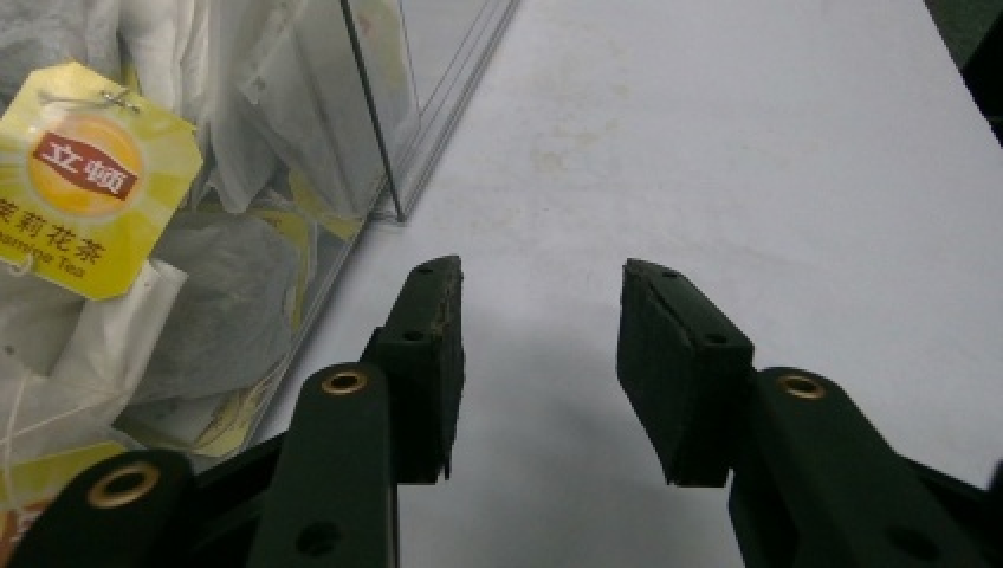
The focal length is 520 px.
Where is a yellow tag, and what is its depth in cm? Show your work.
Location: (98, 152)
Endpoints: (32, 270), (127, 92)
Span in pixels = √((127 - 32)² + (270 - 92)²) = 202 px
True span ≈ 3.2 cm
Distance from the camera = focal length · true span / span in pixels = 520 · 3.2 / 202 = 8.2 cm
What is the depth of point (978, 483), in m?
0.112
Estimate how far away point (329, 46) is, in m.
0.116
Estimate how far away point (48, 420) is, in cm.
7.5
